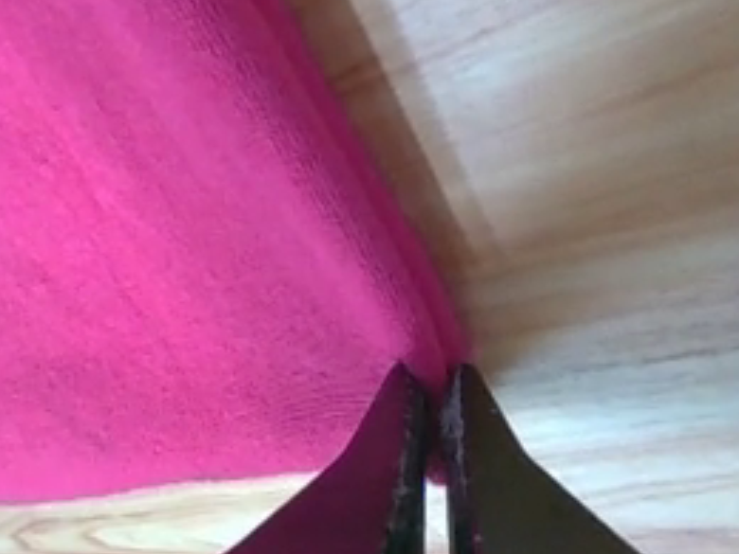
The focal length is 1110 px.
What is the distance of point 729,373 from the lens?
0.132m

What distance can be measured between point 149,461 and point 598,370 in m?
0.077

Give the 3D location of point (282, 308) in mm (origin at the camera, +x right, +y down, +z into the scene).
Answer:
(-11, 4, 145)

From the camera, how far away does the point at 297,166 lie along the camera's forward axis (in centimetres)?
12.9

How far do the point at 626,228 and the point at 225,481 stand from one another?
0.098m

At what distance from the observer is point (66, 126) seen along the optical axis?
0.455 feet

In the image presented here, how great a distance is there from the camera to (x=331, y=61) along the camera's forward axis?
0.126 meters

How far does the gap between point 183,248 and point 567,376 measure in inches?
2.07

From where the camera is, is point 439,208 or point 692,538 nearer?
point 439,208

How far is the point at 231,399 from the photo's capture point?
0.161 m

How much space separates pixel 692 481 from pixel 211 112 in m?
0.080

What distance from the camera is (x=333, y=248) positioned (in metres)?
0.135

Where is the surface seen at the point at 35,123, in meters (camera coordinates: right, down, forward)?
(-0.042, -0.019, 0.140)

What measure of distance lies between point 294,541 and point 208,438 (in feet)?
0.269

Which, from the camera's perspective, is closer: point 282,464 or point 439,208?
point 439,208

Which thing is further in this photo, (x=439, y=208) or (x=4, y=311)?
(x=4, y=311)

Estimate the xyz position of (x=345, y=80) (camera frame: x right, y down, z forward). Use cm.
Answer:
(-0.3, -2.3, 12.7)

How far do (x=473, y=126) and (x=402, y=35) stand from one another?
1.3 cm

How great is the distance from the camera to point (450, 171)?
0.130 metres

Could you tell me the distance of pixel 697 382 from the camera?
0.445 feet

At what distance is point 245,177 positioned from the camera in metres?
0.133
